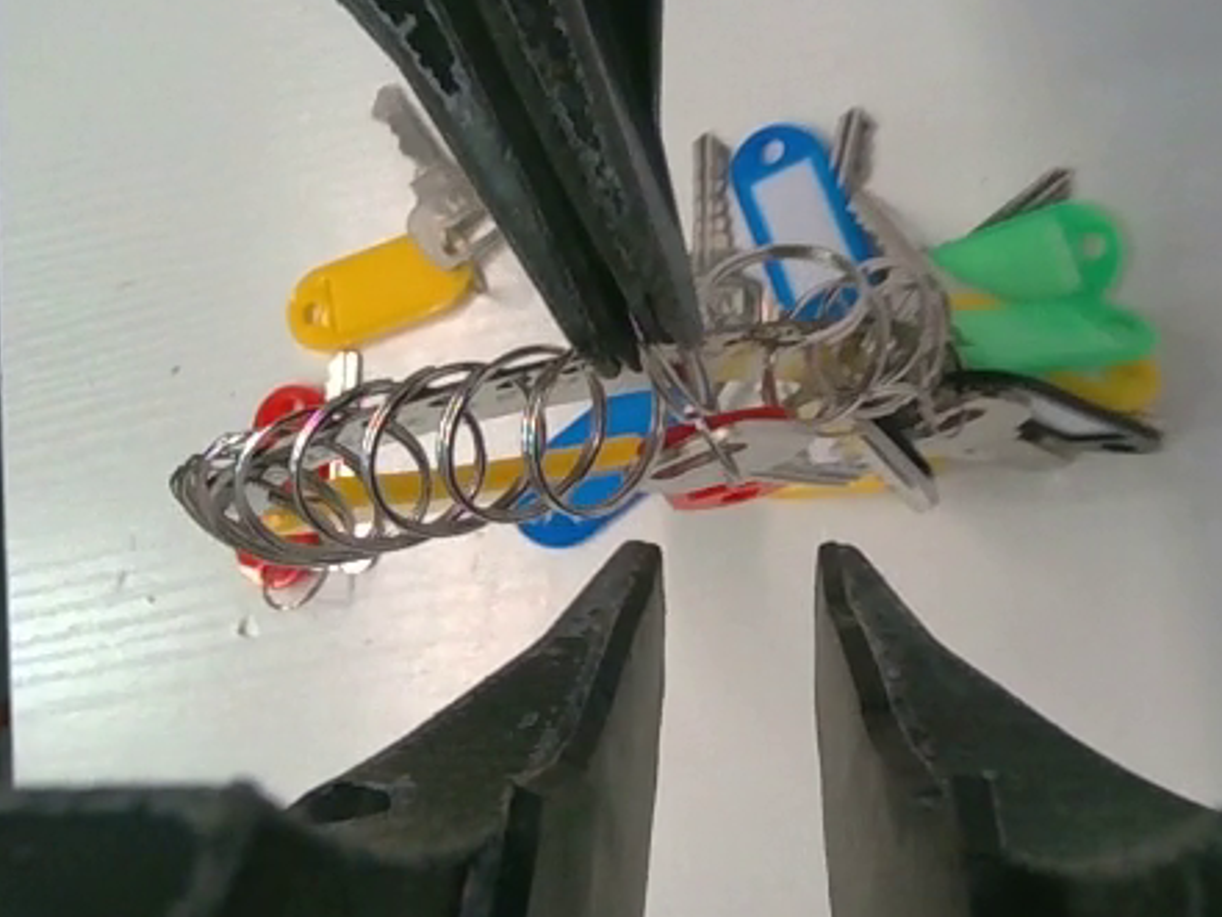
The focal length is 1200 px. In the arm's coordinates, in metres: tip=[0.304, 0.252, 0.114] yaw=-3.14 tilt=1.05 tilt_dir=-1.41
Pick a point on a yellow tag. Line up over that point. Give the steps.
Yellow tag: pixel (375, 292)
Where the gripper would land: (873, 579)
Offset right in the picture ≈ -0.118 m
Offset up in the picture ≈ 0.068 m
Picture right, in the arm's axes = (cos(yaw), sin(yaw)) = (cos(-3.14), sin(-3.14)) = (-1.000, -0.002)
Picture up, in the arm's axes = (-sin(yaw), cos(yaw)) = (0.002, -1.000)
Move = offset right · picture right + offset up · picture up = -0.118 · (-1.000, -0.002) + 0.068 · (0.002, -1.000) = (0.118, -0.068) m
Target = tip + move = (0.304, 0.252) + (0.118, -0.068) = (0.422, 0.184) m
Length of the move = √(0.118² + (-0.068)²) = 0.136 m
Lined up before the move (within 0.02 m)? 0.136 ≥ 0.02, so no
